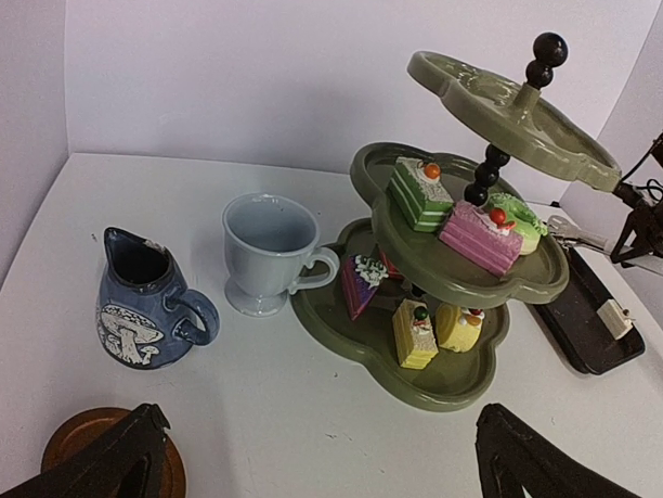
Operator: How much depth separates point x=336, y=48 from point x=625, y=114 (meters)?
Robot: 0.191 meters.
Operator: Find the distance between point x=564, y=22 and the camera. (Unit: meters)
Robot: 0.521 meters.
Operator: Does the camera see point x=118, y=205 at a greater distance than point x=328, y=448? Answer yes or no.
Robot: Yes.
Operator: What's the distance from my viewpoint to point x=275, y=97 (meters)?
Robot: 0.523 meters.
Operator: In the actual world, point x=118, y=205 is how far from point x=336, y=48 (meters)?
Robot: 0.376 meters.
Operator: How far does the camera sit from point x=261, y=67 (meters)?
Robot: 0.485 meters.
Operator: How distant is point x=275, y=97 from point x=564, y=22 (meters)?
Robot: 0.576 meters.
